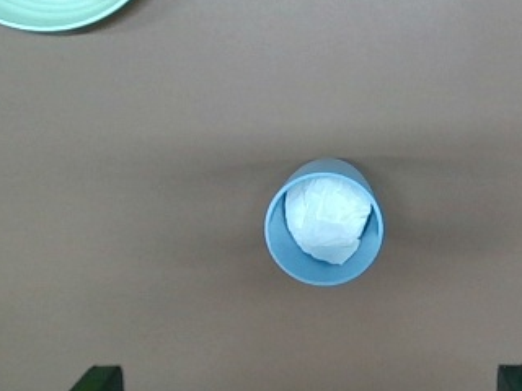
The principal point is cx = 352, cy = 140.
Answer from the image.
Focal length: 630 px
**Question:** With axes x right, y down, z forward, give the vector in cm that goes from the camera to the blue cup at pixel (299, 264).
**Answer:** (-3.8, 8.7, 44.6)

